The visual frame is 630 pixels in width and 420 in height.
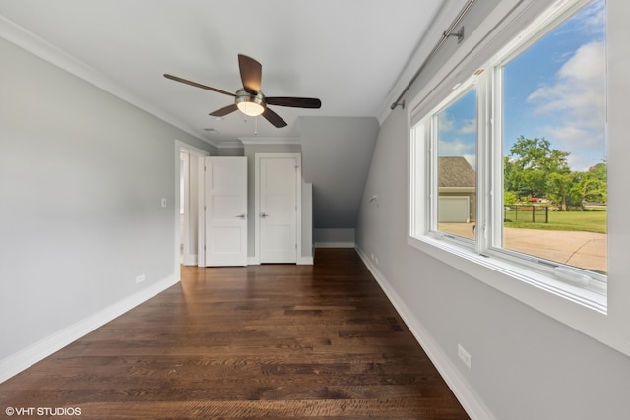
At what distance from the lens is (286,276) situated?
3566mm

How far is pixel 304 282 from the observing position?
3.30 metres

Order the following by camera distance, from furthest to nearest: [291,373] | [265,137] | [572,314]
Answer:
1. [265,137]
2. [291,373]
3. [572,314]

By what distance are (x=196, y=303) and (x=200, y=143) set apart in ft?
8.53

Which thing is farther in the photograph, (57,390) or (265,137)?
(265,137)

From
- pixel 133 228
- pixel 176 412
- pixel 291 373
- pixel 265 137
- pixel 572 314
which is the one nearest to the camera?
pixel 572 314

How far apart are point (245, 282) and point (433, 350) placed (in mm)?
2498

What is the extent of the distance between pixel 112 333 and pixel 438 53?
3.51m

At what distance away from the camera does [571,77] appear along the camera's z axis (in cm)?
84

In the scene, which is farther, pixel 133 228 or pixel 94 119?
pixel 133 228

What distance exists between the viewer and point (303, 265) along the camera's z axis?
425 cm

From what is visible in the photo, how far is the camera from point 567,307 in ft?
2.44

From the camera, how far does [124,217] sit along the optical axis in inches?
96.0

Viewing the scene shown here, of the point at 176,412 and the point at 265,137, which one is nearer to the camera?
the point at 176,412

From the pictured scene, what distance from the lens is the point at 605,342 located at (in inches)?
25.3

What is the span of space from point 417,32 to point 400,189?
1.30 meters

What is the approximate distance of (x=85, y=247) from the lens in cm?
203

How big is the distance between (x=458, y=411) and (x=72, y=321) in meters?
2.93

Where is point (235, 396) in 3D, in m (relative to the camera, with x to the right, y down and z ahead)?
(-0.48, 1.14, 1.39)

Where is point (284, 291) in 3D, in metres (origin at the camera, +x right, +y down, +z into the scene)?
(-0.39, 1.07, 2.97)

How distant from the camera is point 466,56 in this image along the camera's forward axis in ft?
4.22

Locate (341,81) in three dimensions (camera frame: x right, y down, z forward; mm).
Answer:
(252, -1248, 2195)

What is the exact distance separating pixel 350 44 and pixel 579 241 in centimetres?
174
